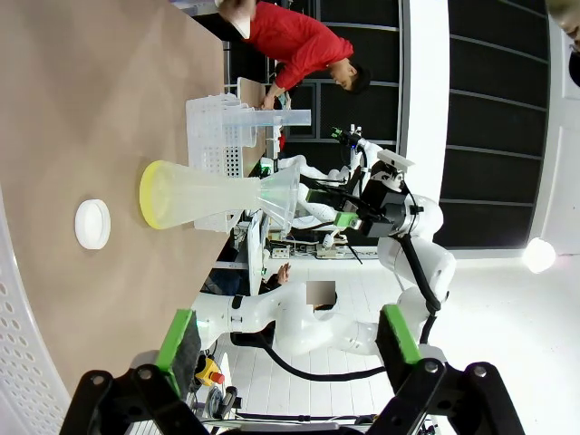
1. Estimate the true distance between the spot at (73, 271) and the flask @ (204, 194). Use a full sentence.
The vector from the spot at (73, 271) to the flask @ (204, 194) has a length of 20.5 centimeters.
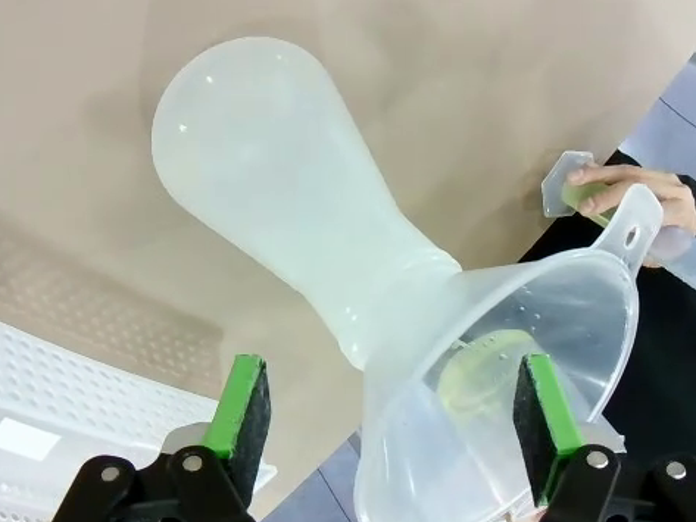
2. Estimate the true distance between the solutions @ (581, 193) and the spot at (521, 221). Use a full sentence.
The vector from the solutions @ (581, 193) to the spot at (521, 221) has a length of 8.1 centimeters.
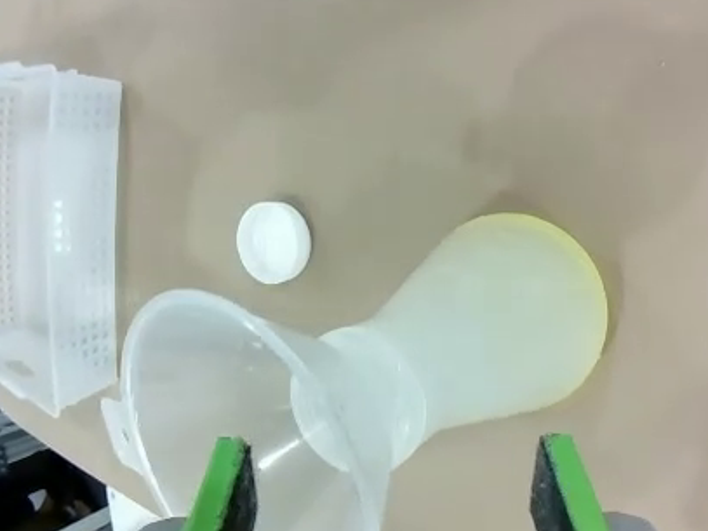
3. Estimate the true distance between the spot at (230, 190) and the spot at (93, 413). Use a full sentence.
The vector from the spot at (230, 190) to the spot at (93, 413) has a length of 30.5 centimeters.
